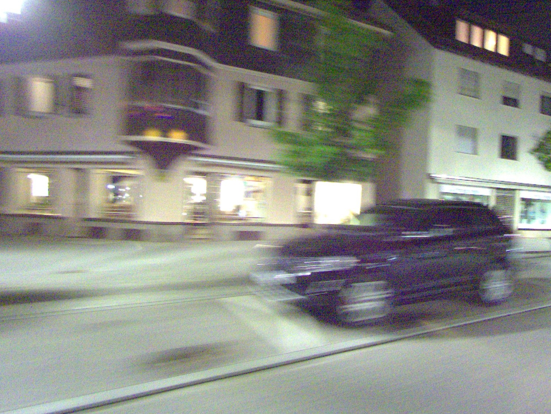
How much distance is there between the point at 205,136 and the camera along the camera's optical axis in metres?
13.3

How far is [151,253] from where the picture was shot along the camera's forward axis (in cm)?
930

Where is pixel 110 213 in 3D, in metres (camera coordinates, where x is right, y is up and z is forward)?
(-6.15, -0.23, 13.71)

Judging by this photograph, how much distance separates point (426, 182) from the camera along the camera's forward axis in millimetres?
17864

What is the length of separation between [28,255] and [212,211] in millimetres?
6478

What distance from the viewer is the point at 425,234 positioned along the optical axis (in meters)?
5.10

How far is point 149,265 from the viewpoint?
7698mm

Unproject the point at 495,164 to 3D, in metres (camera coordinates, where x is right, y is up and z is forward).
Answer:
(12.46, 2.28, 19.68)

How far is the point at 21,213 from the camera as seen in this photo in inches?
589

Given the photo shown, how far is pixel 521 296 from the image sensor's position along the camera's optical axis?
6.20 meters

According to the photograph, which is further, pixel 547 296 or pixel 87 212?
pixel 87 212

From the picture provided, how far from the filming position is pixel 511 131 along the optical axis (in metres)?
20.1

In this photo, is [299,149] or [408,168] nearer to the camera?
[299,149]

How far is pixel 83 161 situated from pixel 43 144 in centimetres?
202

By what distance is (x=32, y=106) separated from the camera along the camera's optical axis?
49.2ft

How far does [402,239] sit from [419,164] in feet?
48.5

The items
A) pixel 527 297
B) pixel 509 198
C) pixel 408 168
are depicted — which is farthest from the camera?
pixel 509 198

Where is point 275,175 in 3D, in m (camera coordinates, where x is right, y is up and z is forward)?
(0.00, 1.25, 14.73)

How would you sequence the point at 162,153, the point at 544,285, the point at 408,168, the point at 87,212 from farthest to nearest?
1. the point at 408,168
2. the point at 87,212
3. the point at 162,153
4. the point at 544,285

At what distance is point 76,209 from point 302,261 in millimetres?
13359

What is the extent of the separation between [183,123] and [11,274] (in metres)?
7.42

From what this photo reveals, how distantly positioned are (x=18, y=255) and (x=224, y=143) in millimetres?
7526

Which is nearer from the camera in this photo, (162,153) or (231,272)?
(231,272)
